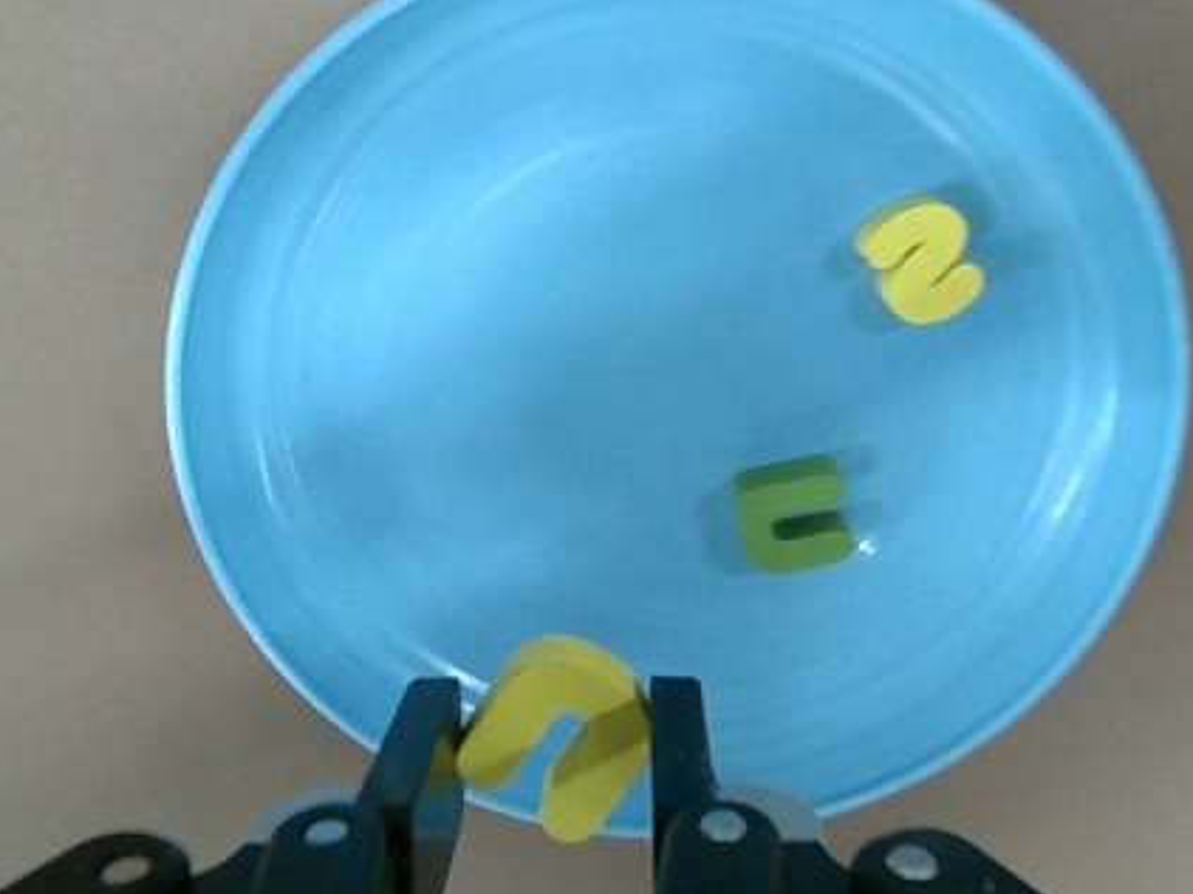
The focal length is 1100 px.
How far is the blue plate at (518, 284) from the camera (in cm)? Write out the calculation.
Actual span: about 19.1 cm
Opposite edges: (183, 275), (1185, 419)
Span in pixels = sqrt((1185 - 183)^2 + (419 - 275)^2) = 1012 px
Depth = focal length * actual span / span in pixels = 1100 * 19.1 / 1012 = 20.8 cm
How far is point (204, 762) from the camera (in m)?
0.268
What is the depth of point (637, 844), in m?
0.278
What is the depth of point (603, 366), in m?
0.229
